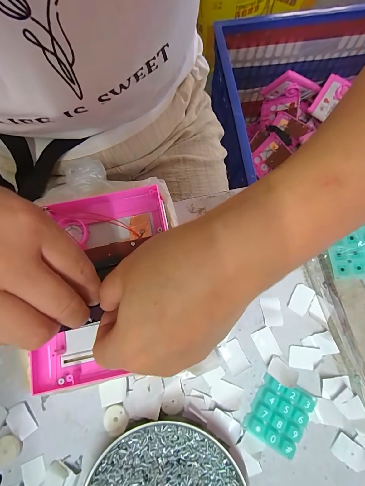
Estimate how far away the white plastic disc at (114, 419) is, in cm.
22.3
